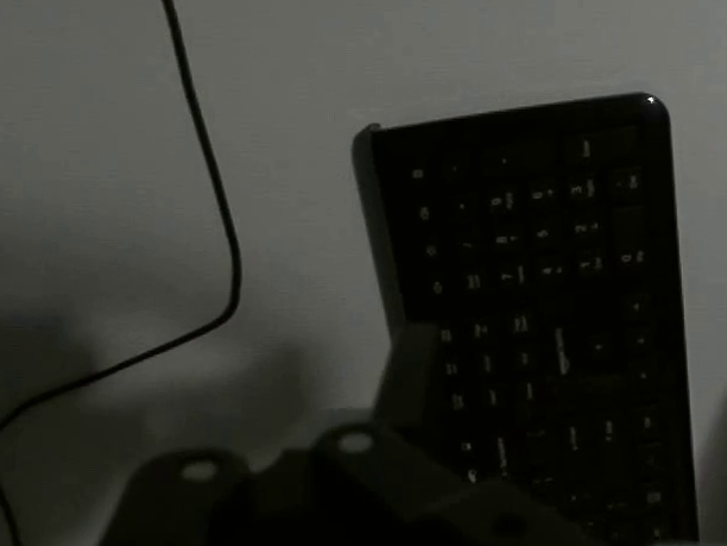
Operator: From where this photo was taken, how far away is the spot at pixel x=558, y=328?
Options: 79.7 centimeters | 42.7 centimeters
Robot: 42.7 centimeters
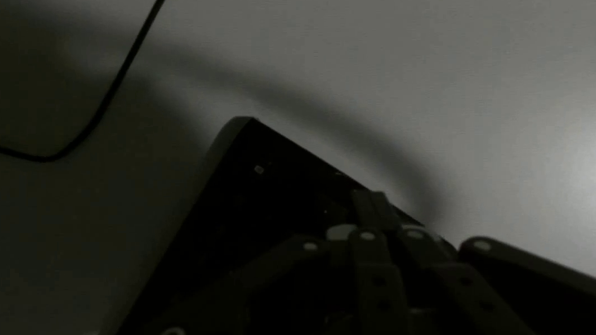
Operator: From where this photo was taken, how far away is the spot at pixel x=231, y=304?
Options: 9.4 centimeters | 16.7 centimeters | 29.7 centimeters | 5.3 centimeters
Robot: 9.4 centimeters
